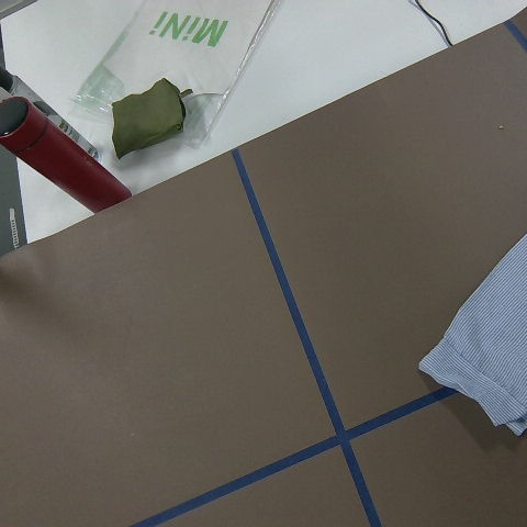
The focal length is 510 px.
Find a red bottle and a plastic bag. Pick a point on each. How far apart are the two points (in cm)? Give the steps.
Red bottle: at (54, 154), depth ~ 66.6 cm
Plastic bag: at (170, 66), depth ~ 90.8 cm
Difference across the image ~ 22.2 cm
Depth difference = 90.8 - 66.6 = 24.2 cm
Straight-line distance = sqrt(difference across the image**2 + depth difference**2) = sqrt(22.2**2 + 24.2**2) = 32.8 cm
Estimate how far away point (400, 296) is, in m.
0.562
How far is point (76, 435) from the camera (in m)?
0.580
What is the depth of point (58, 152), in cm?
66.8
